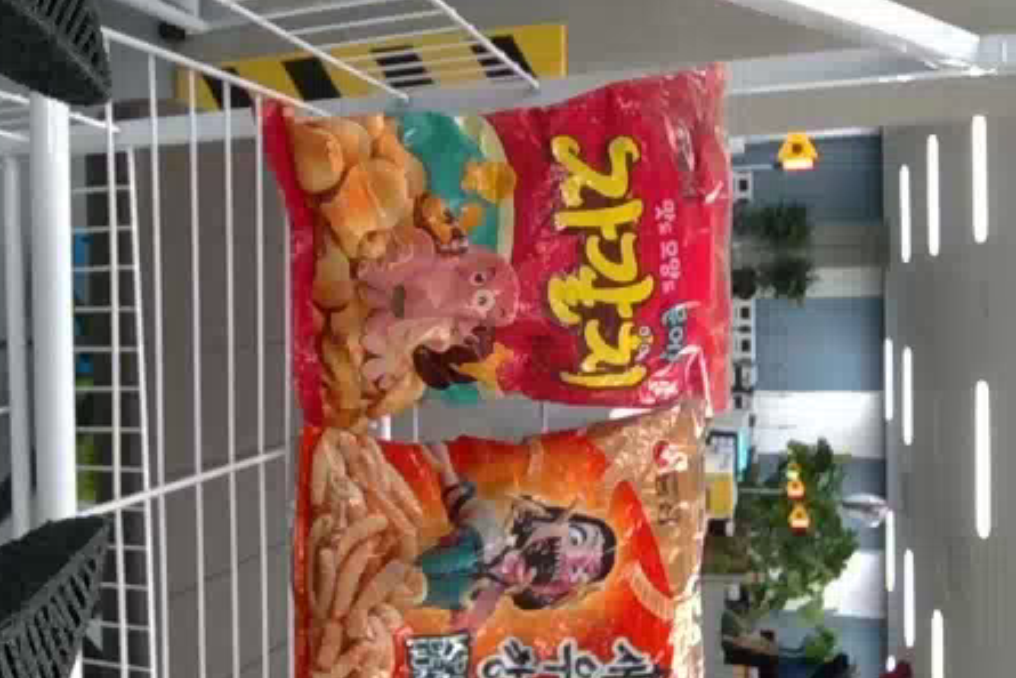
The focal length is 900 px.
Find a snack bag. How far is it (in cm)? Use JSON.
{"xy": [487, 580], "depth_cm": 42.2}
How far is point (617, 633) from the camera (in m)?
0.443
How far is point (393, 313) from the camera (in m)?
0.418
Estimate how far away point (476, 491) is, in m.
0.431
